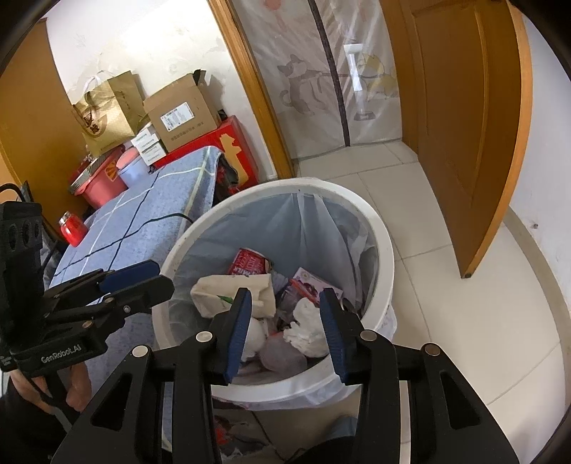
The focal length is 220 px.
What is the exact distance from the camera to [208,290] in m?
0.221

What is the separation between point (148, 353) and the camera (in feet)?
0.206

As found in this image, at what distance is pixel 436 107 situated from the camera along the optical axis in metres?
0.587

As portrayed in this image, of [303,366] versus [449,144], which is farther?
[449,144]

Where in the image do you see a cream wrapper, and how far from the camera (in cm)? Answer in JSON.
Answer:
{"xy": [228, 291], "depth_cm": 22.2}

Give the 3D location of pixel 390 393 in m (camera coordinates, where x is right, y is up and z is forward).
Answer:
(0.031, -0.045, 0.047)

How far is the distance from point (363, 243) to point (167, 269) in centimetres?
21.5

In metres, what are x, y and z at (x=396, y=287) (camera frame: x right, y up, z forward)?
(0.367, -0.153, 0.641)

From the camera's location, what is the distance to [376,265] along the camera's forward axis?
17.0 centimetres

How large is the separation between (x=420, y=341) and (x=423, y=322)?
5.9 centimetres

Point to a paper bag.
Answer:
(107,110)

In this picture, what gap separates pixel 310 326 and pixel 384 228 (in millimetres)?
106

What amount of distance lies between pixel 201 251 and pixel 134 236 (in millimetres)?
152

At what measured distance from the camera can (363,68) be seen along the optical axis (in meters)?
0.889

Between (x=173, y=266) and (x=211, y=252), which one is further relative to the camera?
(x=211, y=252)

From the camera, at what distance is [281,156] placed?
3.395 ft

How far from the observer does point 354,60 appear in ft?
2.815

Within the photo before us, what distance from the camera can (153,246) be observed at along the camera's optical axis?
0.887 feet

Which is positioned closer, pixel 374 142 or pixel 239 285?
pixel 239 285
